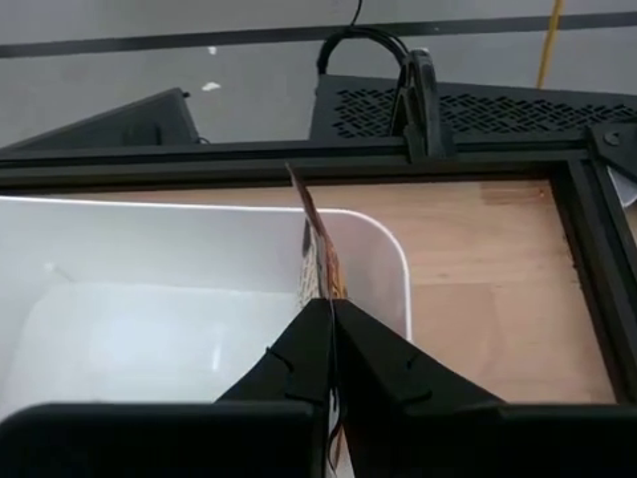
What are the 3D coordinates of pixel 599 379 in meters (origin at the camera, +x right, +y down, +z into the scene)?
(0.134, 0.067, 0.214)

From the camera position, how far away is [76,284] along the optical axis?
222 millimetres

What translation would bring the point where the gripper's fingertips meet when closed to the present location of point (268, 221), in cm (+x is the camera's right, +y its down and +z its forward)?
(-2.2, -2.6, 5.6)

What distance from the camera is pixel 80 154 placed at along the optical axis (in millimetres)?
247

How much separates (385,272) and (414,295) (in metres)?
0.076

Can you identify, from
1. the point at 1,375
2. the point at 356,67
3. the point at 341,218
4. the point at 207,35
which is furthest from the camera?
the point at 207,35

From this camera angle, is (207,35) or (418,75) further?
(207,35)

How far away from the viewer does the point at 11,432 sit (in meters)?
0.033

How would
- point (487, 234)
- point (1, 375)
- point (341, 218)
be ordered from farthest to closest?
point (487, 234) > point (1, 375) > point (341, 218)

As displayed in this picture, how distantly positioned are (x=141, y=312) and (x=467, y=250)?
18.1 centimetres

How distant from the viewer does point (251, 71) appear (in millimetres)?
1453

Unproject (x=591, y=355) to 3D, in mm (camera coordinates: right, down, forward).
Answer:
(133, 57, 219)

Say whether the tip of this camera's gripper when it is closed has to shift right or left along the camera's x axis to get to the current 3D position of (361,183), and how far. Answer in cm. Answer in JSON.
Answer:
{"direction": "right", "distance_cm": 2.3}

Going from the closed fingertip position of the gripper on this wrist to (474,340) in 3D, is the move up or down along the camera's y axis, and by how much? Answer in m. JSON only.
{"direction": "down", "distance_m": 0.032}

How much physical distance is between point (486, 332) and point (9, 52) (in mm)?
1921

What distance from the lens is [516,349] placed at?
0.720 ft

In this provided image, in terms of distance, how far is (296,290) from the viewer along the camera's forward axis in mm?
222

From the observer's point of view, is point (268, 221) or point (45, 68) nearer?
point (268, 221)

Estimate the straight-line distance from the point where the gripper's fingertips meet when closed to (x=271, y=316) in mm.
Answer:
117

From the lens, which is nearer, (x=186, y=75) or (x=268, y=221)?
(x=268, y=221)

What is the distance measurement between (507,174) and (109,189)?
9.28 inches

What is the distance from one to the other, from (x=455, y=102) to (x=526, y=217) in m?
0.441

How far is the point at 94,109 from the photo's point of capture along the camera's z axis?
4.523 feet

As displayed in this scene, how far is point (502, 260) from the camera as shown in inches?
9.41

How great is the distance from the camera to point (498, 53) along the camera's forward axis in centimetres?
149.0

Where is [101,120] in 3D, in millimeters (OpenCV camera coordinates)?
(-389, -213, 736)

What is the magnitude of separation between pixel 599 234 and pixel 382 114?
44.3 cm
